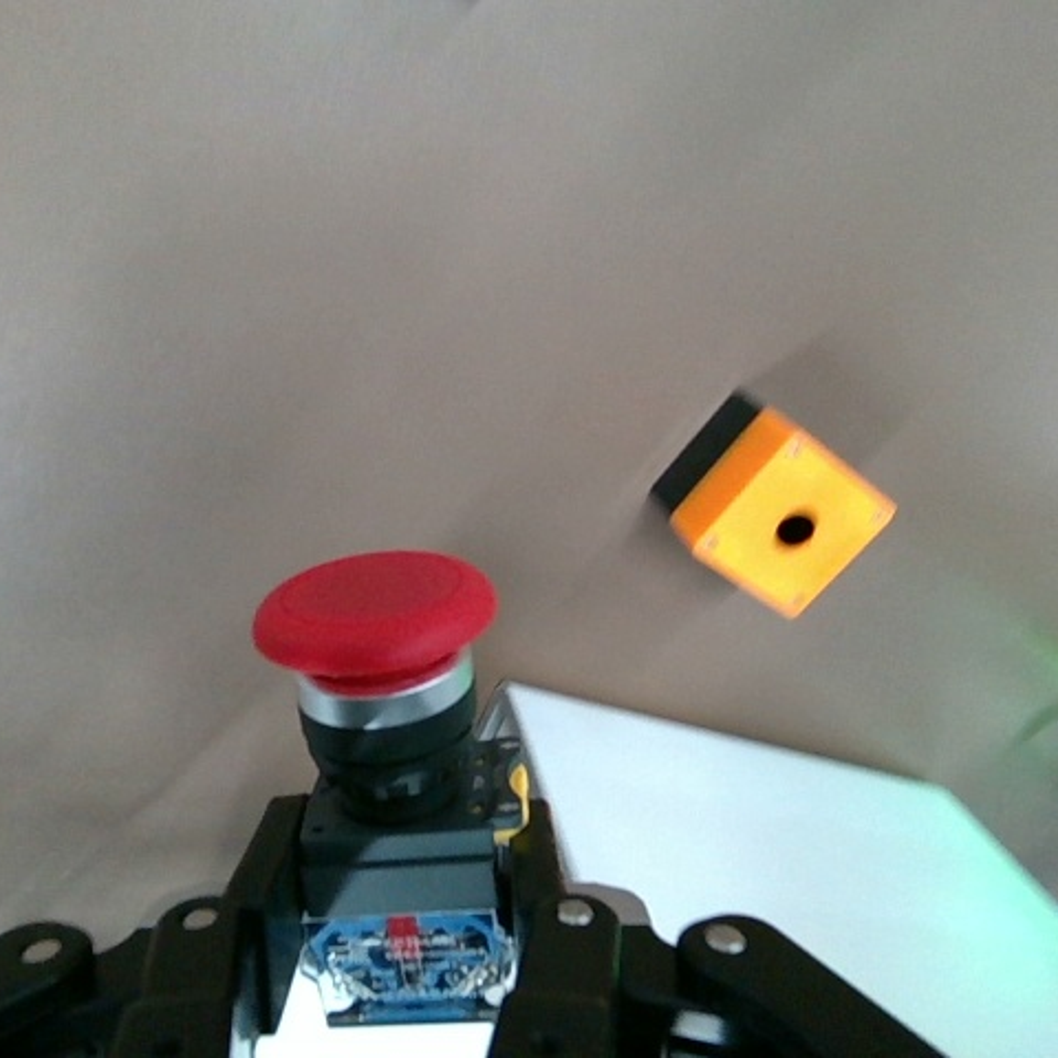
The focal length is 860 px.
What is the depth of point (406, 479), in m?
0.44
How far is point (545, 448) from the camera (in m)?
0.44
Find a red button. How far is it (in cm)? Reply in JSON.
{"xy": [378, 622], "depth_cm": 13.2}
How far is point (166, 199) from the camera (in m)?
0.36
